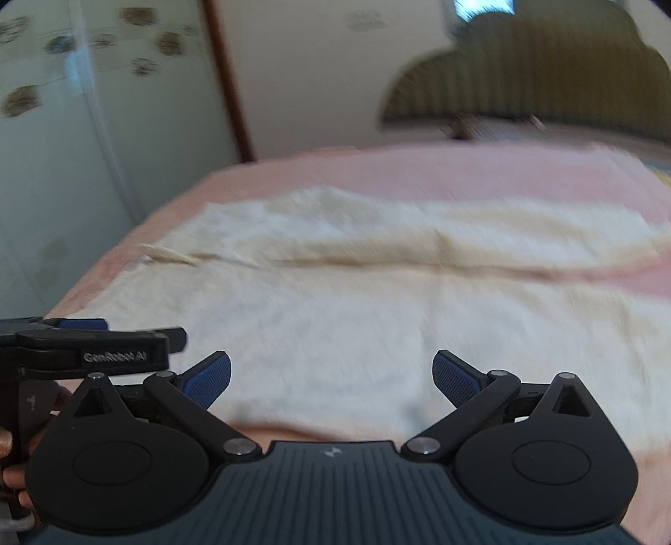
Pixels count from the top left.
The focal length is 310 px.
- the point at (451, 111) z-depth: 1203 mm.
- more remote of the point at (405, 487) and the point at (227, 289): The point at (227, 289).
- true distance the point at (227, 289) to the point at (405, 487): 286 mm.
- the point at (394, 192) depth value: 436 mm.
